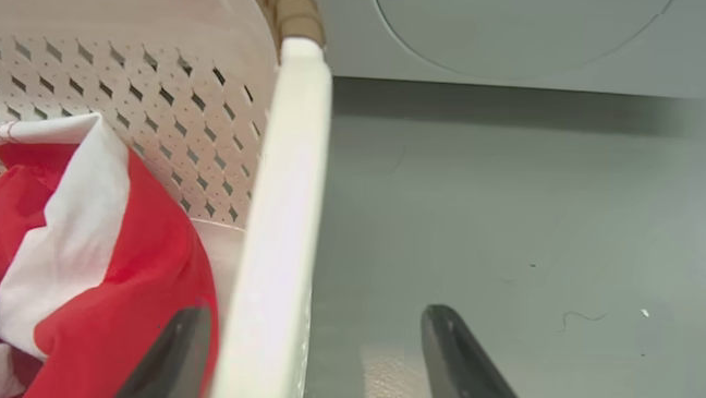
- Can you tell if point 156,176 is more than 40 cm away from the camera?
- no
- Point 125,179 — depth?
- 20.2 cm
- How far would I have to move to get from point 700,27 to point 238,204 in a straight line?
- 21.1 cm
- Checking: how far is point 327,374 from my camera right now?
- 21.9 cm
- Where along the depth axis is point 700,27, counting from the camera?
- 25.3 cm
